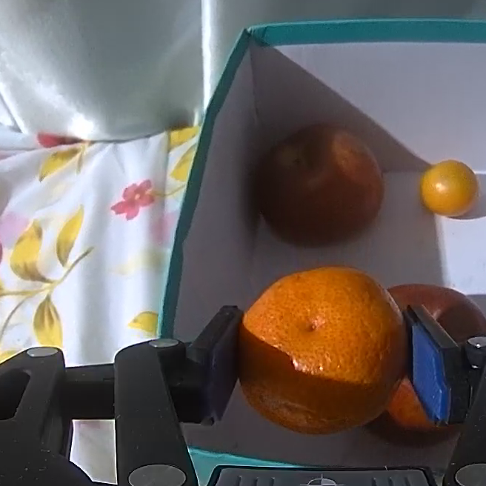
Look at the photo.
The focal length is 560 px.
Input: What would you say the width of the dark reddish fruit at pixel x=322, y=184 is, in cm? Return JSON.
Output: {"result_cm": 6.7}
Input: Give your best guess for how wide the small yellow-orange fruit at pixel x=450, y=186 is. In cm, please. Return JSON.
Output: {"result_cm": 3.4}
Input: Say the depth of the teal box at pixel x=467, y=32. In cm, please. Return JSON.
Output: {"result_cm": 26.7}
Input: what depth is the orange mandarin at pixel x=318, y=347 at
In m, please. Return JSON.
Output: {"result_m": 0.120}
